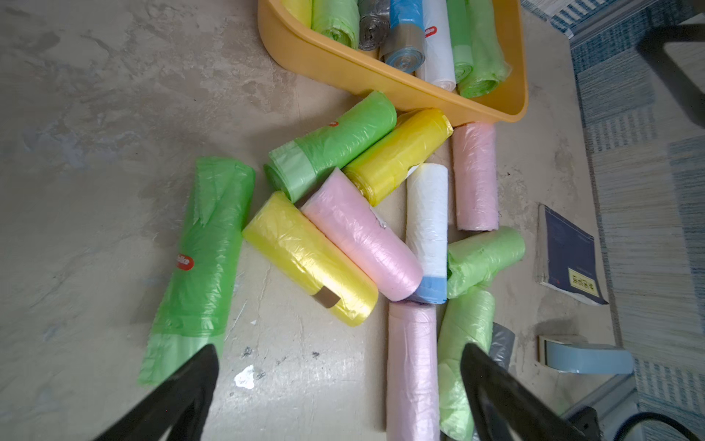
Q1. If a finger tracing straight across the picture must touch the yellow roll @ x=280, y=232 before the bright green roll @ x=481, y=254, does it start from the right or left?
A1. left

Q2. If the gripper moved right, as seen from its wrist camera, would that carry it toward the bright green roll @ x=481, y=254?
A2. yes

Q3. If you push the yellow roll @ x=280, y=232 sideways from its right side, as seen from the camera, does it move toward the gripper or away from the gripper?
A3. away from the gripper

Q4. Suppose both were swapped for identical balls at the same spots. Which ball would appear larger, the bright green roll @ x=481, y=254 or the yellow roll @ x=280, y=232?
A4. the yellow roll

